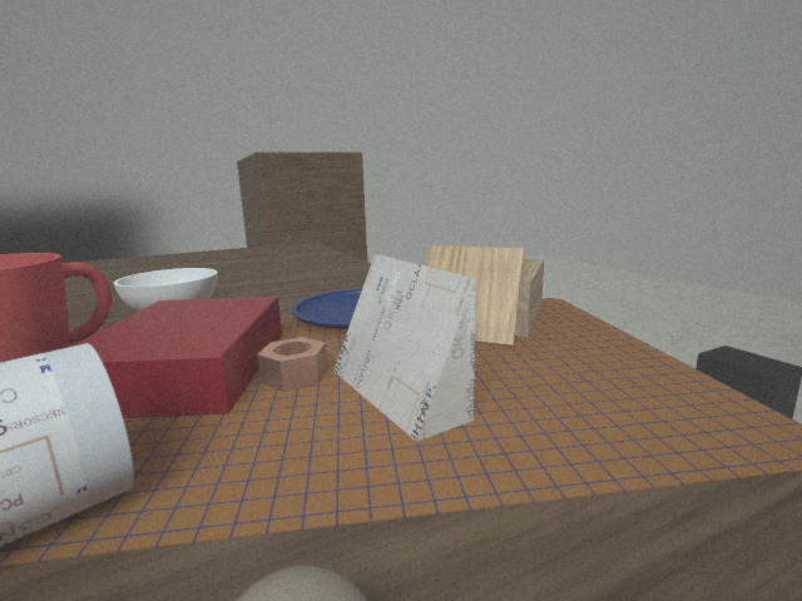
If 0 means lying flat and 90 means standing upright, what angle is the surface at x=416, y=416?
About 65 deg.
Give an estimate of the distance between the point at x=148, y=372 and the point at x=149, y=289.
About 19 cm.
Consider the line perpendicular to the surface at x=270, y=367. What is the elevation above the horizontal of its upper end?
About 0 deg.
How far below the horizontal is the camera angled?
About 15 deg.
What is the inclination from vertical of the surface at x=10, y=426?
About 36 deg.
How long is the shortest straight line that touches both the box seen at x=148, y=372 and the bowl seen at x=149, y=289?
About 5 cm.
